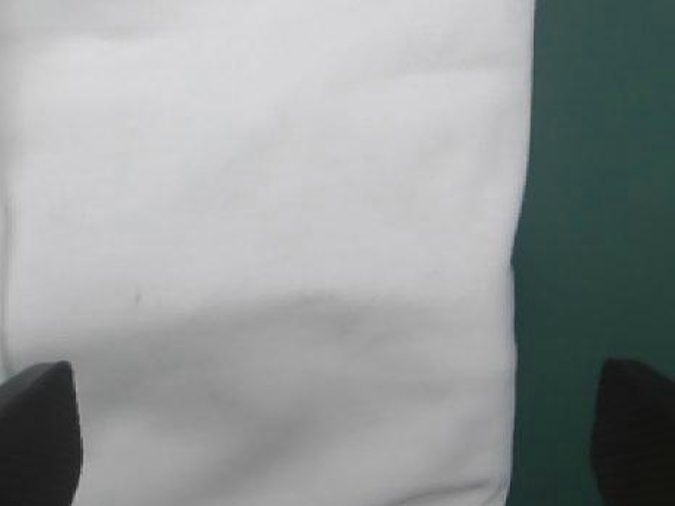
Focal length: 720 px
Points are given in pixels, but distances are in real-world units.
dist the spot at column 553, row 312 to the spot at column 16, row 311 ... 17.0 cm
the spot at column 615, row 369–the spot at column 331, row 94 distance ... 13.3 cm
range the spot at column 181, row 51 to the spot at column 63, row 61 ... 3.8 cm
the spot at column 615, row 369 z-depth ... 11.6 cm
